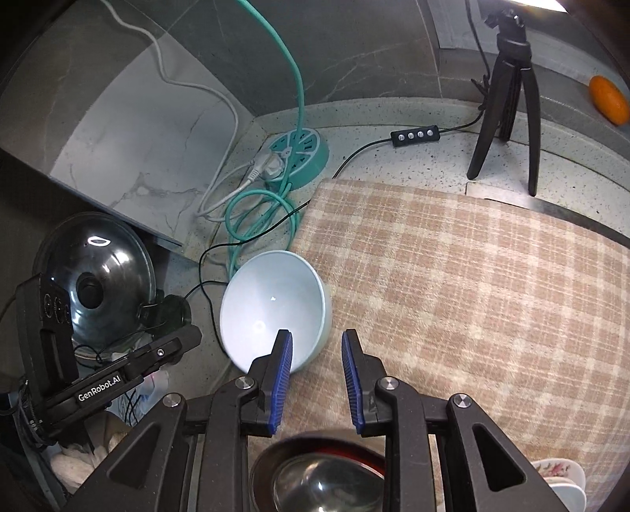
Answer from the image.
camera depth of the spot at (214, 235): 16.2 in
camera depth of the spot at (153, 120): 10.1 in
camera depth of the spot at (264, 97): 13.7 in
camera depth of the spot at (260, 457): 5.8 in
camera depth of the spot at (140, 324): 16.4 in
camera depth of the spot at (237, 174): 16.4 in
